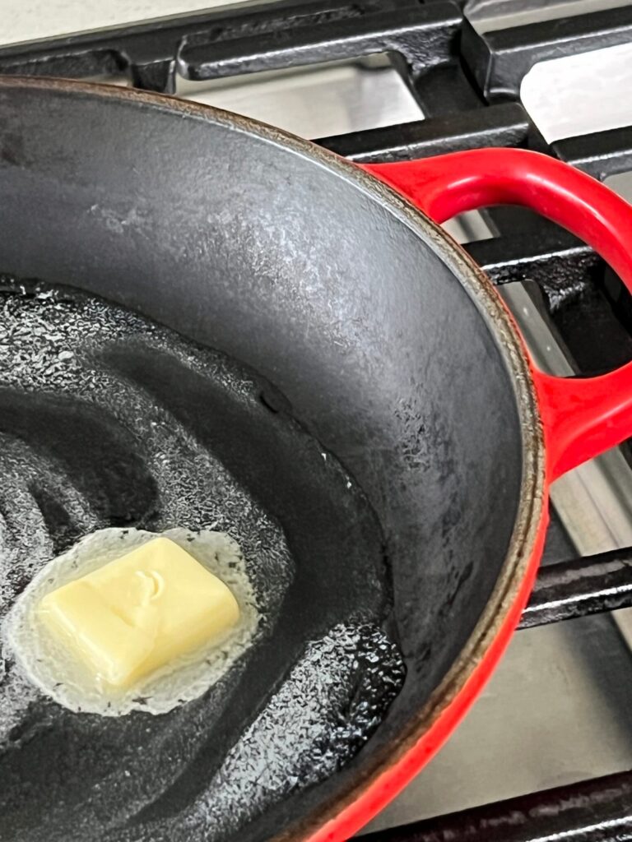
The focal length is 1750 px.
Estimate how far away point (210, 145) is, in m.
0.392
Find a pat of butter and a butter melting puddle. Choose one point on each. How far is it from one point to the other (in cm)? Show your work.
Pat of butter: at (139, 611), depth: about 33.3 cm
Butter melting puddle: at (161, 679), depth: about 33.6 cm
Gap in the image plane: about 1.4 cm
Depth gap = 33.6 - 33.3 = 0.3 cm
Total distance = sqrt(gap in the image plane^2 + depth gap^2) = sqrt(1.4^2 + 0.3^2) = 1.4 cm
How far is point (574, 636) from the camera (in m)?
0.357
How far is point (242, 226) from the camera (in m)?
0.402
